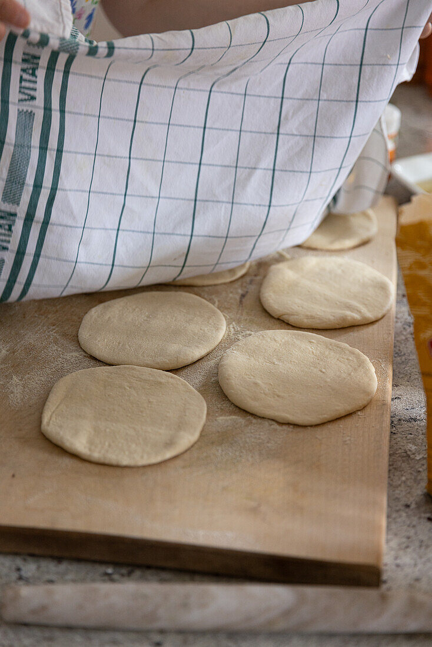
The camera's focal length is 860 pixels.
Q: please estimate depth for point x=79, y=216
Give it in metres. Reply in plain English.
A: Point x=79, y=216 lies at roughly 0.800 metres from the camera.
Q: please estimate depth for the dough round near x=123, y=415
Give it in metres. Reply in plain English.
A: The dough round near x=123, y=415 lies at roughly 0.714 metres from the camera.
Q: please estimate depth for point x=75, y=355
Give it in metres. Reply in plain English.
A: Point x=75, y=355 lies at roughly 0.793 metres from the camera.
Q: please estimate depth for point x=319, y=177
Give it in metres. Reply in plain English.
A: Point x=319, y=177 lies at roughly 0.874 metres from the camera.
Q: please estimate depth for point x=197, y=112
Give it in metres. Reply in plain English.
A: Point x=197, y=112 lies at roughly 0.813 metres from the camera.
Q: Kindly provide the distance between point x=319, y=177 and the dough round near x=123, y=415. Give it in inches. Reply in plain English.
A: The Euclidean distance from point x=319, y=177 to the dough round near x=123, y=415 measures 13.0 inches.
